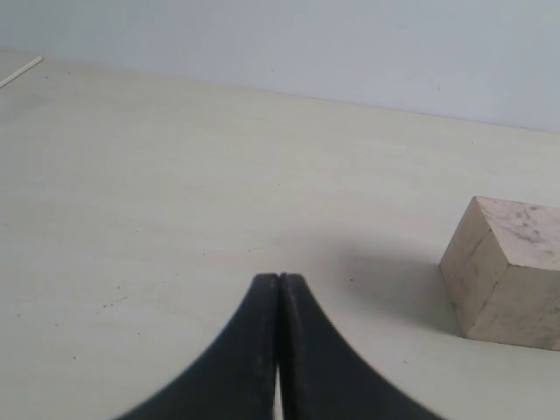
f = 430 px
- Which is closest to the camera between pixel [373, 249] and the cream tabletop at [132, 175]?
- pixel [373, 249]
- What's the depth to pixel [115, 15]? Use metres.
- 0.636 metres
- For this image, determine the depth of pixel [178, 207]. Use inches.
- 16.4 inches
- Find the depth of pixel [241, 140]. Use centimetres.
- 53.8 centimetres
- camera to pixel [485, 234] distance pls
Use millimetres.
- 311 millimetres
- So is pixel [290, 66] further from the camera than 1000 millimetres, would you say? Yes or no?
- no
